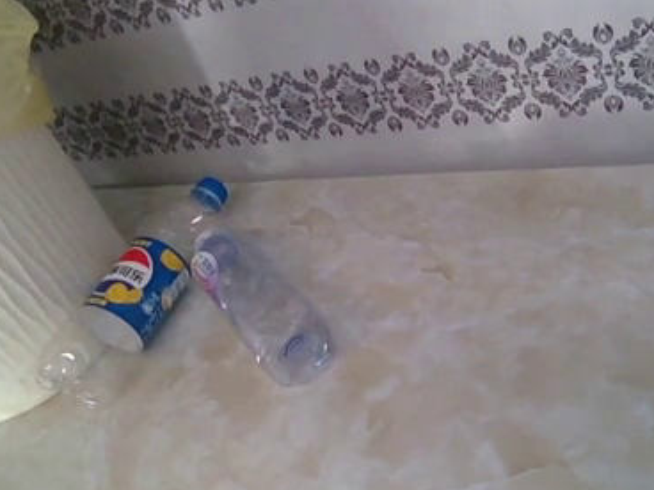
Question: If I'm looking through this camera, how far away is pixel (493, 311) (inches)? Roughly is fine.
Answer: I'd say 18 inches.

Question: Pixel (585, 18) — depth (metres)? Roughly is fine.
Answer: 0.47 metres or so.

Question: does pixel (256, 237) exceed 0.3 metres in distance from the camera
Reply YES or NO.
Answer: YES.

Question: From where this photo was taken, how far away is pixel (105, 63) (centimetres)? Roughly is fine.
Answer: It's about 70 centimetres away.

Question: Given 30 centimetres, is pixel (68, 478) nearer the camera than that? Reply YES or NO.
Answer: NO.

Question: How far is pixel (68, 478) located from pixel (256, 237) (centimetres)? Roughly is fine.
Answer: Estimated: 25 centimetres.

